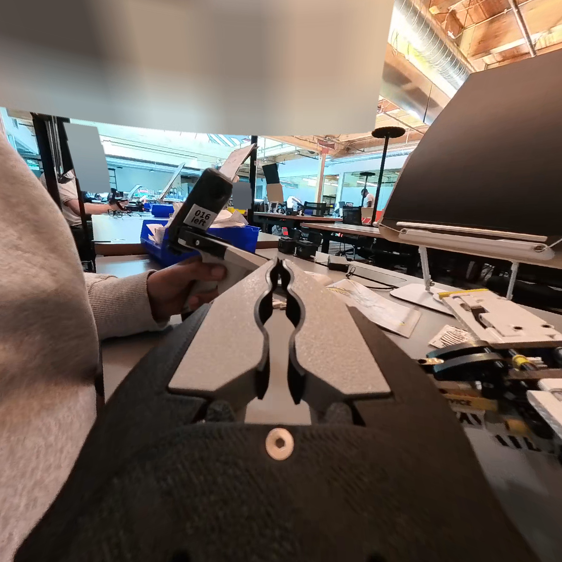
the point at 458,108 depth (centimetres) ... 51.0
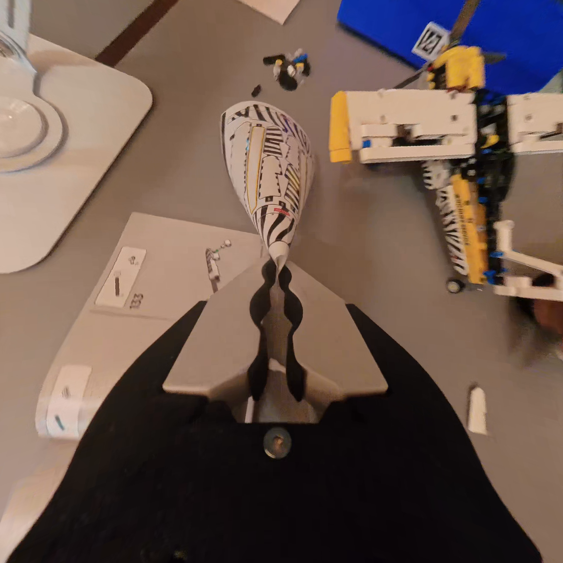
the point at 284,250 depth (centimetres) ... 11.6
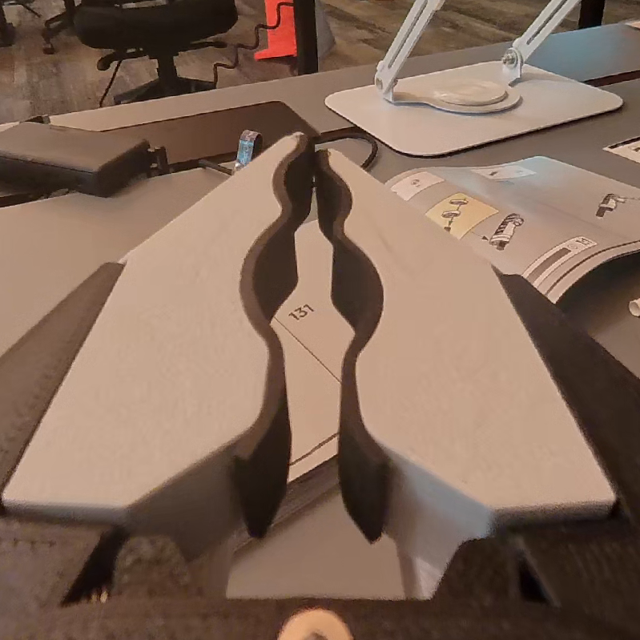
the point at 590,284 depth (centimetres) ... 33.2
